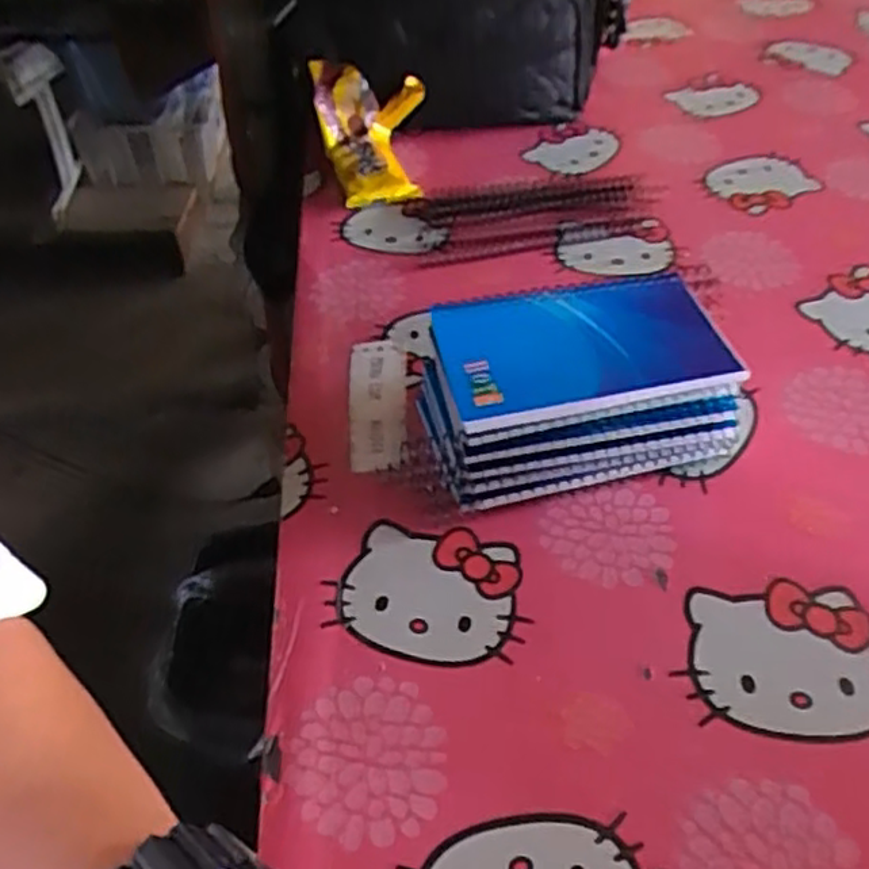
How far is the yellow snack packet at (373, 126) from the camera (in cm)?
66.7
